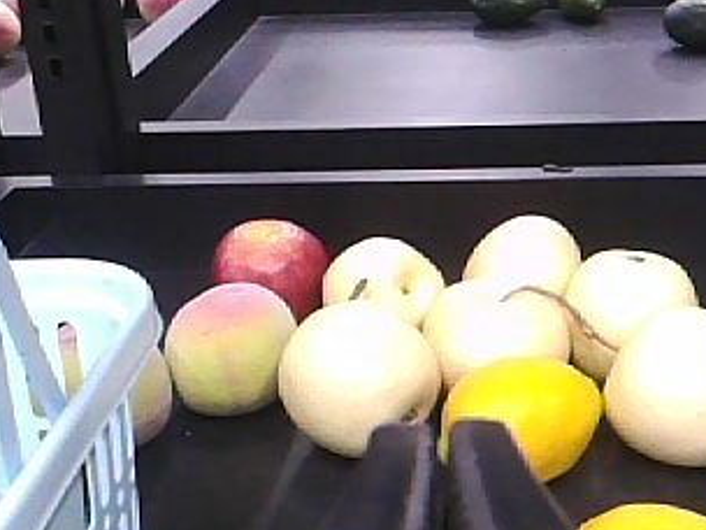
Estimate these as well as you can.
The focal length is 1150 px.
is the surface at (323, 270) nearer to camera compared to the surface at (402, 103) -> yes
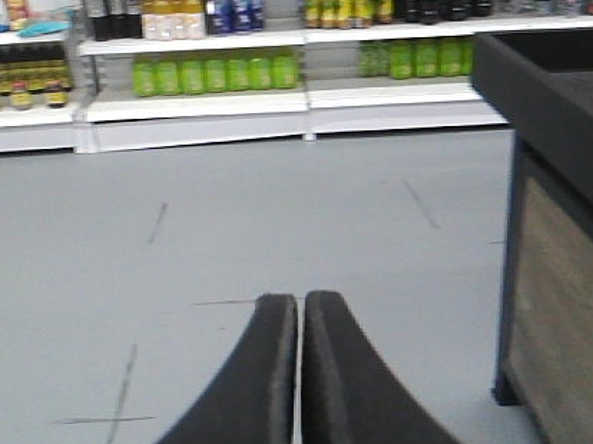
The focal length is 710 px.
is the surface at (15, 388) nearer to camera compared to the surface at (259, 32) -> yes
